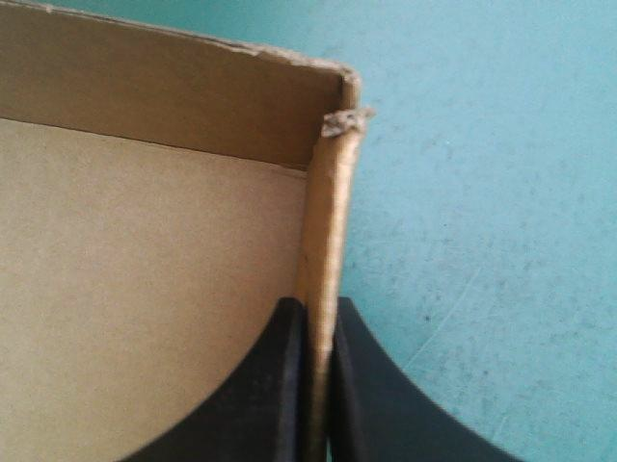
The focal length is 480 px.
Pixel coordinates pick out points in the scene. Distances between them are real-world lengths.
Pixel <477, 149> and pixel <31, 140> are 170 millimetres apart.
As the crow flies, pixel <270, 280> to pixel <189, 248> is 31 millimetres.
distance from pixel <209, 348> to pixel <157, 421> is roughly 30 millimetres
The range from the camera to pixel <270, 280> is 171 millimetres.
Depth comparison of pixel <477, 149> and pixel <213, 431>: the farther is pixel <477, 149>.
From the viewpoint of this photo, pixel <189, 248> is 172 millimetres away.
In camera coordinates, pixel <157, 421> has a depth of 168 millimetres.
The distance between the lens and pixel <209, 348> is 169 millimetres.
